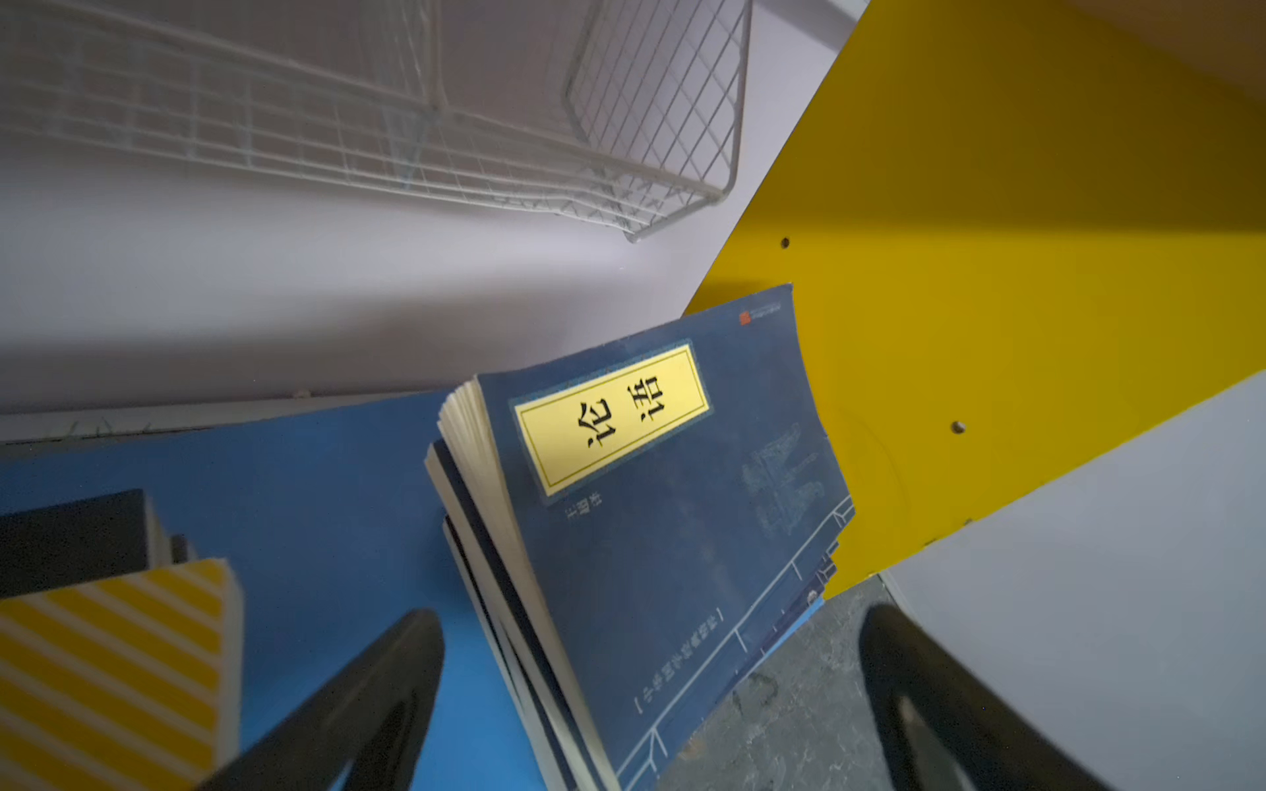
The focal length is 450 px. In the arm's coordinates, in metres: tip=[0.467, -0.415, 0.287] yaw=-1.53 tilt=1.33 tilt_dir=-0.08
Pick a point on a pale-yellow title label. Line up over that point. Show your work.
Pale-yellow title label: at (610, 417)
Spot straight below the gripper: (508, 760)
Error right in the image ~ -0.001 m
Error up in the image ~ 0.082 m
Image right, in the arm's axes = (cos(yaw), sin(yaw)) = (cos(-1.53), sin(-1.53)) = (0.041, -0.999)
Image up, in the arm's axes = (-sin(yaw), cos(yaw)) = (0.999, 0.041)
Move = error right * image right + error up * image up = -0.001 * (0.041, -0.999) + 0.082 * (0.999, 0.041) = (0.082, 0.004) m
Target = tip + move = (0.467, -0.415) + (0.082, 0.004) = (0.549, -0.411) m
Distance to move = sqrt(0.082**2 + 0.004**2) = 0.082 m
Lined up to begin with (within 0.02 m)? 0.082 >= 0.02, so no
